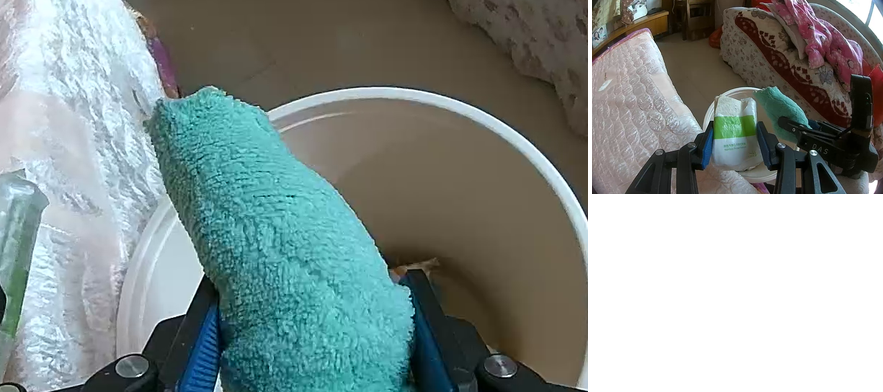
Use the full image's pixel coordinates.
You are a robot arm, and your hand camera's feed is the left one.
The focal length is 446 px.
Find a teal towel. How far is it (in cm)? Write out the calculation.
Pixel: (289, 271)
Edges: (219, 310), (386, 262)
Apparent size = √((386 - 219)² + (310 - 262)²) = 174 px
True size ≈ 3.9 cm
Distance from the camera = focal length · true size / apparent size = 446 · 3.9 / 174 = 10.0 cm
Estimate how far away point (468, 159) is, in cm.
25.5
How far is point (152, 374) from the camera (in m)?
0.074
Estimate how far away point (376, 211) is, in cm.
35.2
